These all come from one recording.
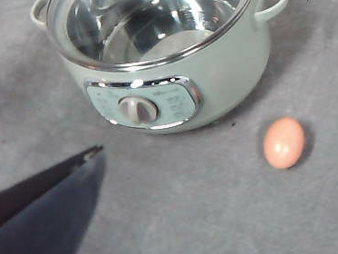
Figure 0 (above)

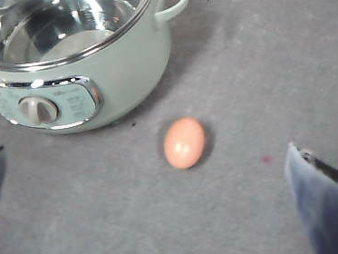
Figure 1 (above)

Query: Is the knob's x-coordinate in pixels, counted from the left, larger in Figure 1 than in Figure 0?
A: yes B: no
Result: B: no
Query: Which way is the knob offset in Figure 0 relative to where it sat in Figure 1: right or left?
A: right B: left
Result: A: right
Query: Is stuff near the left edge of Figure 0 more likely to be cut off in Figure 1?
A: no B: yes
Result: B: yes
